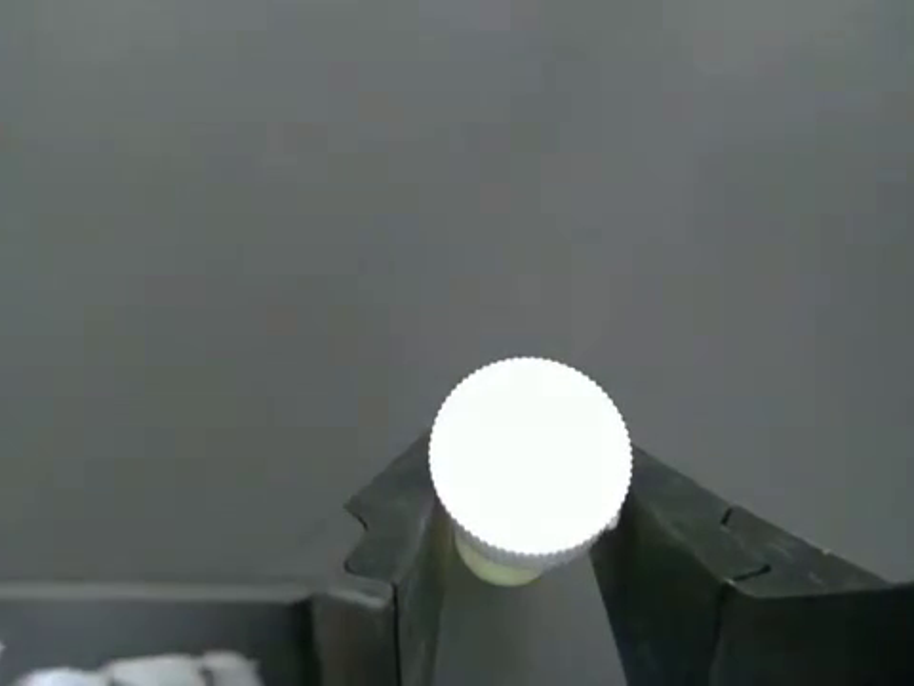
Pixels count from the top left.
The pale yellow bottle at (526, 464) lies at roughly 3 in from the camera.
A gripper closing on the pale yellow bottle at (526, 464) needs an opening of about 1 in.
